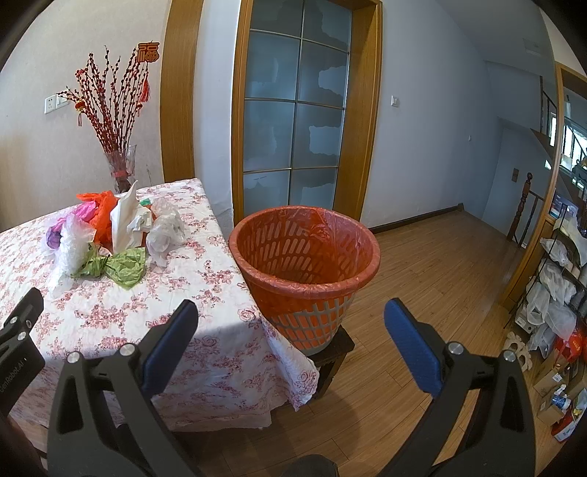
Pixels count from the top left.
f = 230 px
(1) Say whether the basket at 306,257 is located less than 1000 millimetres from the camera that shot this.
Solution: yes
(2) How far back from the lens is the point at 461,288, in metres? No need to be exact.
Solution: The point at 461,288 is at a depth of 1.40 metres.
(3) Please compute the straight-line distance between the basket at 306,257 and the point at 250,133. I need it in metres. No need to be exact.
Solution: The 3D distance between the basket at 306,257 and the point at 250,133 comes to 1.12 metres.
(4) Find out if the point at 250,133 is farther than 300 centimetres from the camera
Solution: no
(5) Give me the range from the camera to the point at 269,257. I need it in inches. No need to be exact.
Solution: The distance from the camera to the point at 269,257 is 21 inches.
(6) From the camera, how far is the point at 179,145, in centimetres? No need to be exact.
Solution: The z-distance from the camera to the point at 179,145 is 92 centimetres.
